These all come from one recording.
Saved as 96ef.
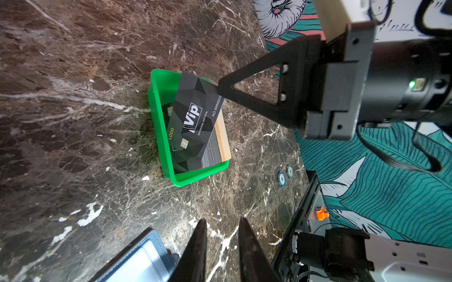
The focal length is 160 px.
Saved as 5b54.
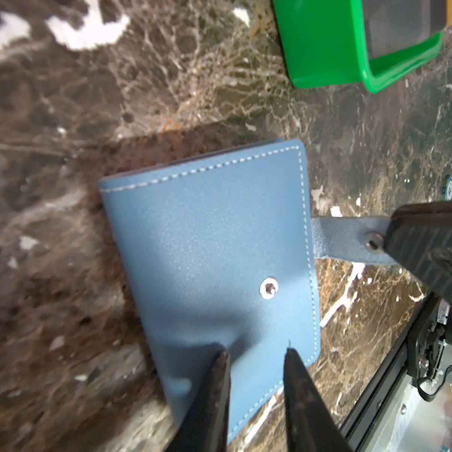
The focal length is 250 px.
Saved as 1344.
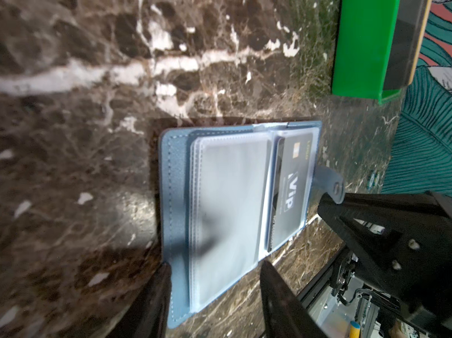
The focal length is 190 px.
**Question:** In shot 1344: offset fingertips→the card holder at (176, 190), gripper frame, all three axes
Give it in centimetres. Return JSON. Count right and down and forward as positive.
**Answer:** {"right_cm": -2, "down_cm": -4, "forward_cm": 1}

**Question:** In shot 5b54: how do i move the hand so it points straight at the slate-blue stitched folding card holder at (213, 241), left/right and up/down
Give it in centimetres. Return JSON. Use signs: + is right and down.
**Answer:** {"right_cm": -1, "down_cm": -4}

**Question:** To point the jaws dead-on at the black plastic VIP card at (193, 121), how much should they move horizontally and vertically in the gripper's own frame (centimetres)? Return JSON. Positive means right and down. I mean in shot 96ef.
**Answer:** {"right_cm": -3, "down_cm": -2}

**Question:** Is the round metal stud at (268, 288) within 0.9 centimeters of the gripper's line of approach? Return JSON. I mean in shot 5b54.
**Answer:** {"result": false}

